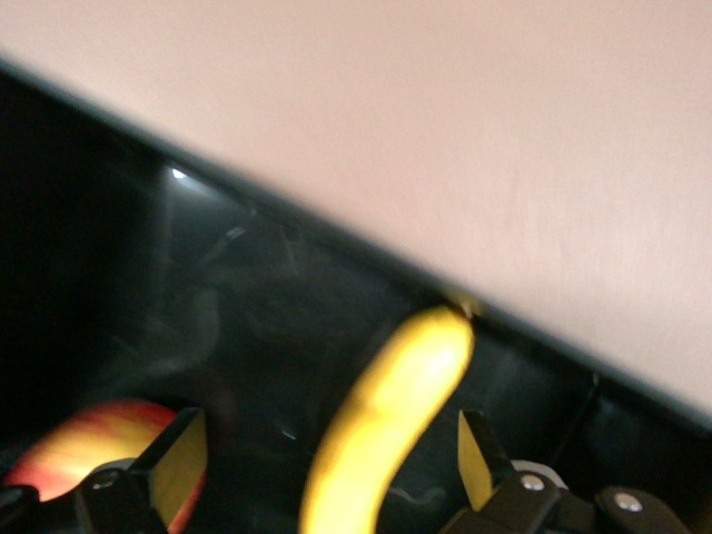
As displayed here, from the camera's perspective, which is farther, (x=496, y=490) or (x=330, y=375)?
(x=330, y=375)

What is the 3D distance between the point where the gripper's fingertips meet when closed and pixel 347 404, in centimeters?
6.5

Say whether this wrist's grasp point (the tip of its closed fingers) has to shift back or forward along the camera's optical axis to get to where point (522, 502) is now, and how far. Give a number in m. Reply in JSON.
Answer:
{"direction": "back", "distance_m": 0.066}

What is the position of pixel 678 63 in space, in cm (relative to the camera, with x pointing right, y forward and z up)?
(17.3, 23.2, 11.3)

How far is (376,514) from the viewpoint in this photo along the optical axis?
0.840 ft

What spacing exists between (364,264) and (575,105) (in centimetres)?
14.5

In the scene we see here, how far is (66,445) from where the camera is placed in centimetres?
19.2

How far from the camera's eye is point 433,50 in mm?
231

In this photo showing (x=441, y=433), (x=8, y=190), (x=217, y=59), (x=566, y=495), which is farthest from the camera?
(x=441, y=433)

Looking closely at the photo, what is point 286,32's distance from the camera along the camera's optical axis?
230 mm

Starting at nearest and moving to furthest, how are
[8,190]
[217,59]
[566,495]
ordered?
[566,495]
[8,190]
[217,59]

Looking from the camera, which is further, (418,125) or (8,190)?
(418,125)

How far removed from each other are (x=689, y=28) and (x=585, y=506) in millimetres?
257

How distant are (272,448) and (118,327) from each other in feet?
0.370

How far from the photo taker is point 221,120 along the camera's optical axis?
0.234 meters

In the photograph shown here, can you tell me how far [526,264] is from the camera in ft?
0.798

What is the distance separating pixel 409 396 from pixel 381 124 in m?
0.144

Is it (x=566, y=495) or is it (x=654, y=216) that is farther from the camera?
(x=654, y=216)

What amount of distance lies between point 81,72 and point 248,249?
0.429 ft

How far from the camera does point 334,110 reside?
9.22 inches

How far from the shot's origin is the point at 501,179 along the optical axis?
238mm

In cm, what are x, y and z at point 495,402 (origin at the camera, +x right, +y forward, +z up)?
(7.9, 25.1, -7.6)

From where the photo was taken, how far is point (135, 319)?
0.245 metres

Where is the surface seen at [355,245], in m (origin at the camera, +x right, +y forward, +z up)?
(-0.002, 0.241, 0.015)

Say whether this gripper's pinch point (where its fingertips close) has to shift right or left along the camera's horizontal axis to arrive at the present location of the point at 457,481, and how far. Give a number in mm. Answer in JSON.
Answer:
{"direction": "right", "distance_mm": 69}

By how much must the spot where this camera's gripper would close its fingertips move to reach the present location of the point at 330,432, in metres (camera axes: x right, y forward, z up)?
(-0.005, 0.064, -0.023)

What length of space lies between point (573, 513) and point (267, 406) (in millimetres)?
183
